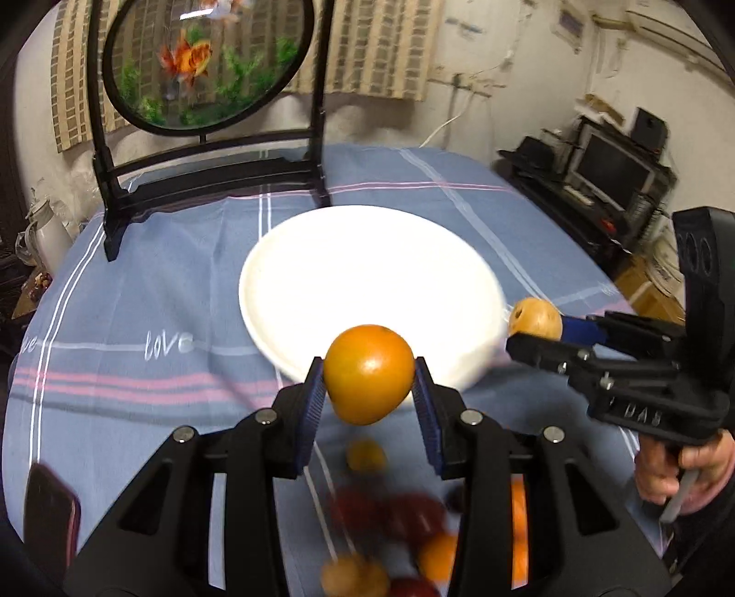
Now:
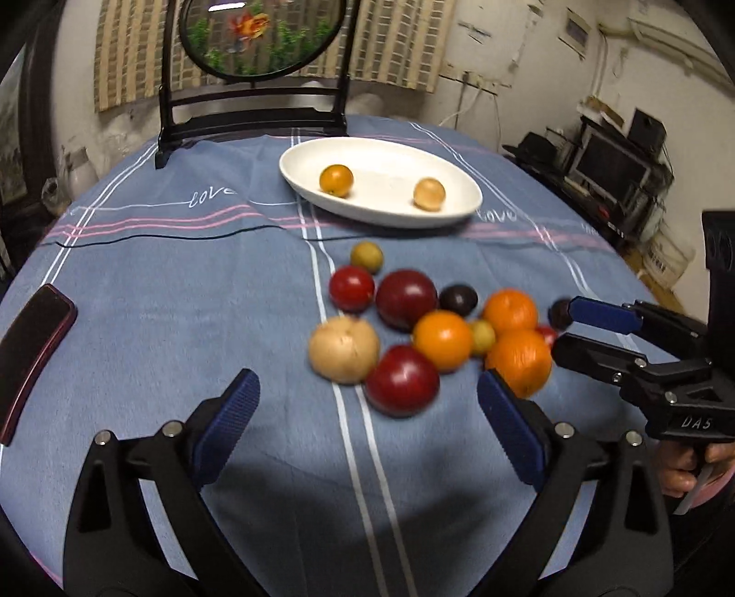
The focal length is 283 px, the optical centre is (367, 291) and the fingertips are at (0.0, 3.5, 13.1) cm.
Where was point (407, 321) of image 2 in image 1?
[413, 543]
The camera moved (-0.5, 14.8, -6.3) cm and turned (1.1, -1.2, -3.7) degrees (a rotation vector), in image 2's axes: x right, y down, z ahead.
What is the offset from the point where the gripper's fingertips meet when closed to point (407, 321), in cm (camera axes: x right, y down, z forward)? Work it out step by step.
In image 1: (413, 543)
Lens distortion: too large to triangulate
Estimated depth ≈ 18.2 cm
Right of the camera = (x - centre x) * depth / focal length = (407 - 367) * 18.2 / 283 = 2.6 cm
Down from the camera = (y - centre y) * depth / focal length = (321 - 291) * 18.2 / 283 = 1.9 cm
Offset = (right, down, depth) - fingertips = (2.6, 1.9, 18.2) - (0.0, 3.5, 13.1) = (2.6, -1.6, 5.1) cm
Between the fingers? no
